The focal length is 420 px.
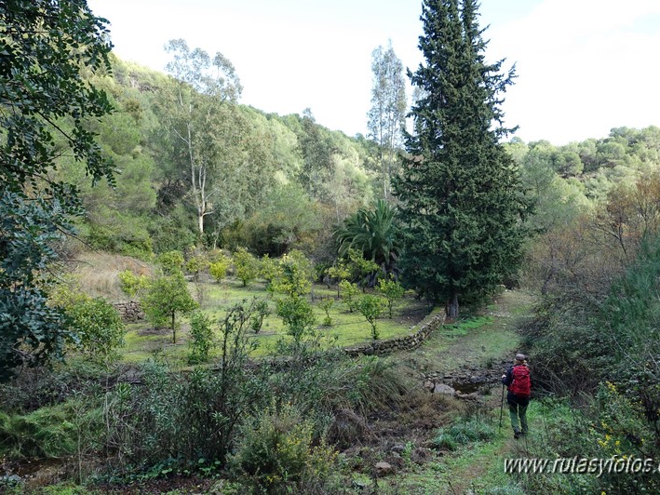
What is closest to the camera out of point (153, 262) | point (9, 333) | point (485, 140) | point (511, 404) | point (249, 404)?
point (9, 333)

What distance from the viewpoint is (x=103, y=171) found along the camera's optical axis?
168 inches

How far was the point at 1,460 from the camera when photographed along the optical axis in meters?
5.87

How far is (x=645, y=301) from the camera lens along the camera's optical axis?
688 centimetres

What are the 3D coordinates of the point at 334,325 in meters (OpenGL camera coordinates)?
(0.15, -2.54, -13.71)

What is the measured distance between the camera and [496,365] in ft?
34.8

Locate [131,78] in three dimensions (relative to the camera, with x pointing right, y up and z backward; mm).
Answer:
(-24224, 20658, -51641)

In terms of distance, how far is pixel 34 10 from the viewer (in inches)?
145

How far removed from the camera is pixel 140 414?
5.60m

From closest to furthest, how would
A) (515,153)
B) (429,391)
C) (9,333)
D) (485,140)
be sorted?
(9,333), (429,391), (485,140), (515,153)

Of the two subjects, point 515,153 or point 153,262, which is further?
point 515,153

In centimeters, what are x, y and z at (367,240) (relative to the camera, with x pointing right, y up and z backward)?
(178, 33, -1996)

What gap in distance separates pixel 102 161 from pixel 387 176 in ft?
102

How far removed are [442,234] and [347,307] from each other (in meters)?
4.92

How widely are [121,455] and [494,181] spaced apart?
13351 mm

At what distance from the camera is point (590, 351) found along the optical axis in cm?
783

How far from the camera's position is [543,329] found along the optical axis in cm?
1027

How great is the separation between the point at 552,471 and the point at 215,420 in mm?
3674

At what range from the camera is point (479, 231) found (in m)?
13.9

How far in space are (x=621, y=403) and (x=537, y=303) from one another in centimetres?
845

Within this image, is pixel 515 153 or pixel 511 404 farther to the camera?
pixel 515 153

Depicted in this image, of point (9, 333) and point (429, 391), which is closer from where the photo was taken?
point (9, 333)

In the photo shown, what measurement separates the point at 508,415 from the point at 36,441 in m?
7.60
